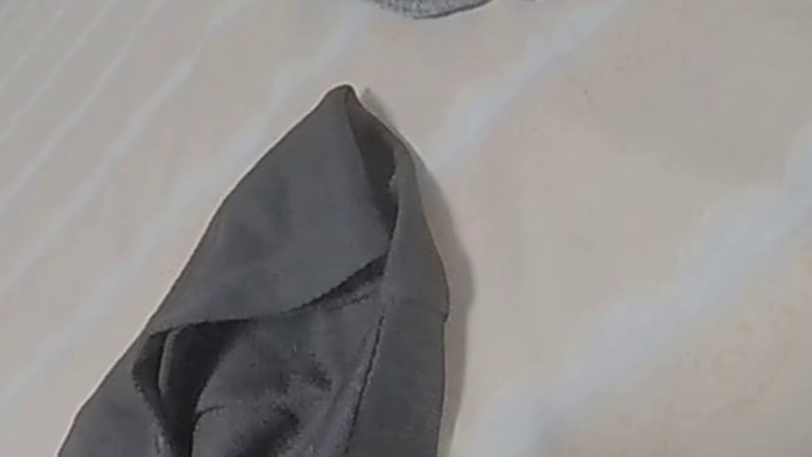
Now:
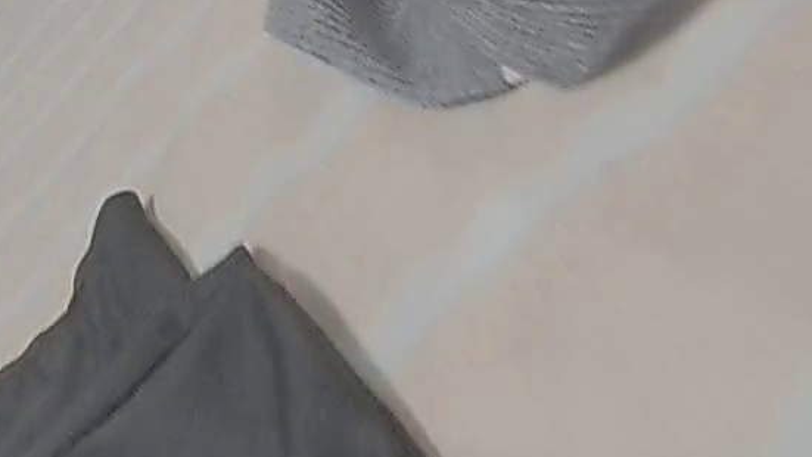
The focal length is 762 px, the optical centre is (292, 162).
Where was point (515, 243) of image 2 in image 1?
[486, 125]
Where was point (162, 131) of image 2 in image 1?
[191, 50]
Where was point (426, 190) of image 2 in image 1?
[417, 87]
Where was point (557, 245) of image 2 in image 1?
[518, 124]
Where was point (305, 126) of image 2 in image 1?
[317, 39]
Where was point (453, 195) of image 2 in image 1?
[438, 89]
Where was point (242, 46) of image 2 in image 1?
out of view
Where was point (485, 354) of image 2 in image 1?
[463, 212]
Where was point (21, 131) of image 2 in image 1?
[59, 60]
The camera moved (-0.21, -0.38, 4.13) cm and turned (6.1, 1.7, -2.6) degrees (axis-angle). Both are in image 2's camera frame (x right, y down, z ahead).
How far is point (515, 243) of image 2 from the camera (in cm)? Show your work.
Same point in image 1: (486, 125)
Lens distortion: small
Without the rotation = (486, 125) rotated by (-6.1, -1.7, 2.6) degrees = (462, 214)
Disparity in x = 462 − 515 = -53 px
Pixels from centre = 462 − 292 = 170 px
Depth = (focal length × move right − pixels from centre × move ahead) ÷ disparity = (762 × (-0.21) − 170 × 4.13) ÷ (-53) = (-160.02 − 702.1) ÷ (-53) = -862.12 ÷ (-53) = 16.3 cm
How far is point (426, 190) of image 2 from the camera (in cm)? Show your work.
Same point in image 1: (417, 87)
Lens distortion: small
Without the rotation = (417, 87) rotated by (-6.1, -1.7, 2.6) degrees = (395, 174)
Disparity in x = 395 − 426 = -31 px
Pixels from centre = 395 − 292 = 103 px
Depth = (focal length × move right − pixels from centre × move ahead) ÷ disparity = (762 × (-0.21) − 103 × 4.13) ÷ (-31) = (-160.02 − 425.39) ÷ (-31) = -585.41 ÷ (-31) = 18.9 cm
